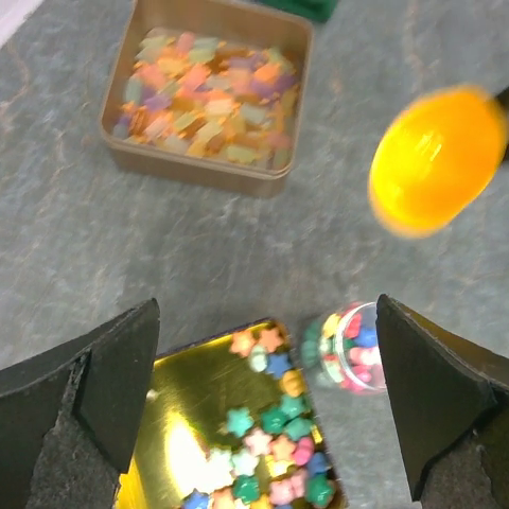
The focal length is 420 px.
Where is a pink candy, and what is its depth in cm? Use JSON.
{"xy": [303, 451], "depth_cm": 36.4}
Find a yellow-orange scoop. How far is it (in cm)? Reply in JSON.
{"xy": [440, 153], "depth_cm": 22.5}
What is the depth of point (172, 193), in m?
0.429
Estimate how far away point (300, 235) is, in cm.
43.6
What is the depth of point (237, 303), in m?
0.410
